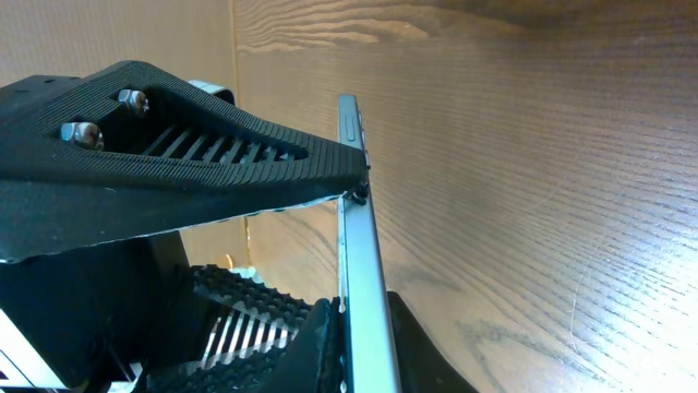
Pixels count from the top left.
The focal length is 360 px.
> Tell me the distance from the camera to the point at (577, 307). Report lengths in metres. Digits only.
0.195
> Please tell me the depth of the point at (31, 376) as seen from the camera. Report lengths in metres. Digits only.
0.085
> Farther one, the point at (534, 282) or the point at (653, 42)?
point at (534, 282)
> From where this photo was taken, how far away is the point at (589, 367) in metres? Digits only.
0.194
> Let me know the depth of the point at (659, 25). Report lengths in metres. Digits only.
0.149
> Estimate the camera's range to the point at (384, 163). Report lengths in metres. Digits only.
0.326
